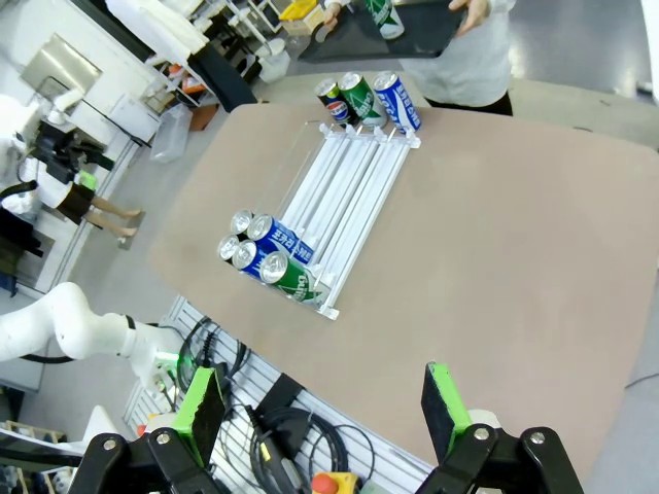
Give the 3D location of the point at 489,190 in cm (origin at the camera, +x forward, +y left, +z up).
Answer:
(58.0, -26.5, 11.0)

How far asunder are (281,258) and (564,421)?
0.47m

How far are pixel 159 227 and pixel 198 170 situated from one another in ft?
6.95

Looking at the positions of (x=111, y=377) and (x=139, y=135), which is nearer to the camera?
(x=111, y=377)

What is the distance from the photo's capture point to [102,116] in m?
3.66

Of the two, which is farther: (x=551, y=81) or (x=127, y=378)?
(x=127, y=378)

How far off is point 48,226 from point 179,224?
3.82m

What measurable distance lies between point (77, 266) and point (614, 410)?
4.83 m

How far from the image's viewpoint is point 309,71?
2694 millimetres

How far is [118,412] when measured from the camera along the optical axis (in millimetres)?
2336

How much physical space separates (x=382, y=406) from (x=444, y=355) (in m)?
0.12

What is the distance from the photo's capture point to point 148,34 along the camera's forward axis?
6.245ft

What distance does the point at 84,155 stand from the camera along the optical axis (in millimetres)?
582

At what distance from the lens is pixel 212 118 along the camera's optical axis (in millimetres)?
3249

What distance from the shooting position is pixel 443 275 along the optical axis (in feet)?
1.86

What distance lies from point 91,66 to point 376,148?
4346mm

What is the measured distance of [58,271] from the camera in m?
3.72

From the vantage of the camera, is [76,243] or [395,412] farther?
[76,243]

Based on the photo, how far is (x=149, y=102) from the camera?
3.67m

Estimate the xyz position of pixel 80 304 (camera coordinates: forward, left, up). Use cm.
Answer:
(76.3, 60.1, -11.3)

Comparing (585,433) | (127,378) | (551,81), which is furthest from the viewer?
(127,378)

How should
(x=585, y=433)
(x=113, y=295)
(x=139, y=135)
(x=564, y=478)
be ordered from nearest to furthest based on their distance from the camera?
1. (x=564, y=478)
2. (x=585, y=433)
3. (x=113, y=295)
4. (x=139, y=135)

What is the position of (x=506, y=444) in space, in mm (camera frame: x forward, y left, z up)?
(91, -51, -54)
